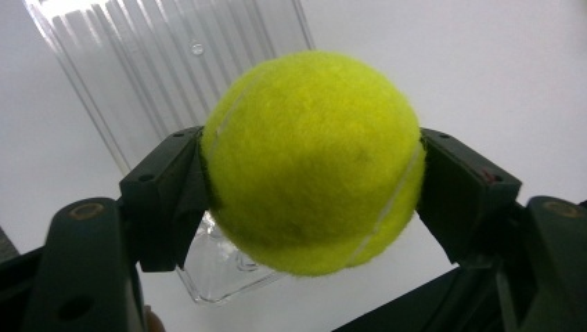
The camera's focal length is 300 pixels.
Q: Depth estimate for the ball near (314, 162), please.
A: 62 mm
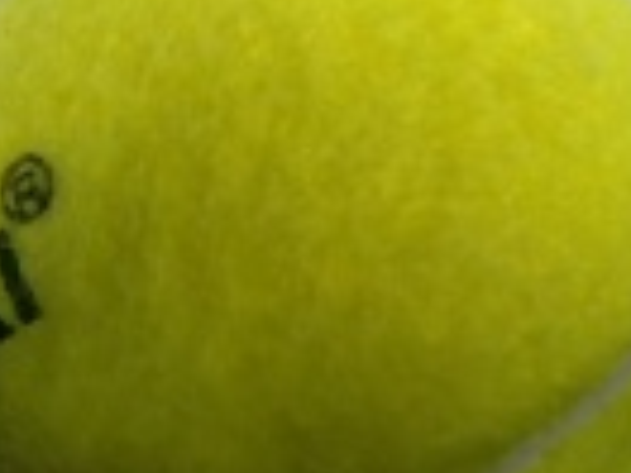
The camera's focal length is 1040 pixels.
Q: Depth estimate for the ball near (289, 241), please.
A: 55 mm
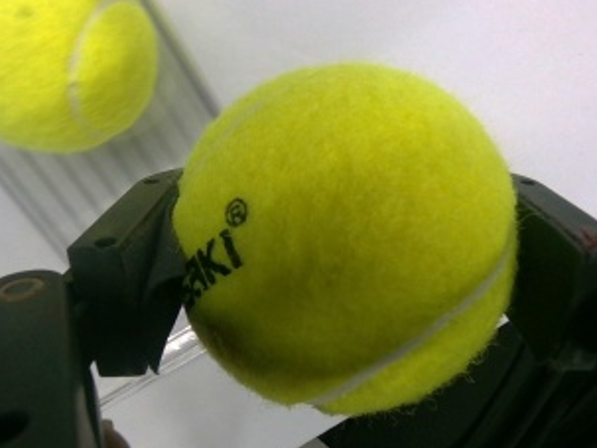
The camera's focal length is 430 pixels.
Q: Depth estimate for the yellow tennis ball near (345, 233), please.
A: 62 mm
